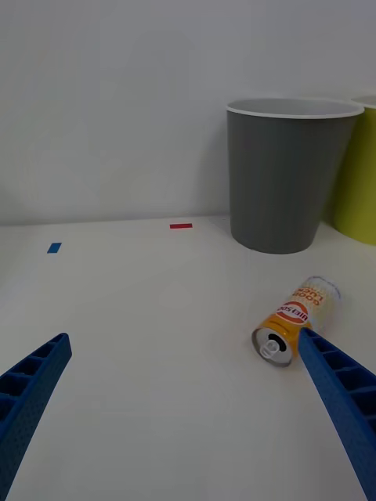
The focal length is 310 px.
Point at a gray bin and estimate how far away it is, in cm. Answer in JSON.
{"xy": [282, 169], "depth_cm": 44.6}
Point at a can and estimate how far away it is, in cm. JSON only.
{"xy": [278, 340], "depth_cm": 33.0}
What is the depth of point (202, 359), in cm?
35.0
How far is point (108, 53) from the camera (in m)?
0.500
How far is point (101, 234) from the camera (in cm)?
61.8
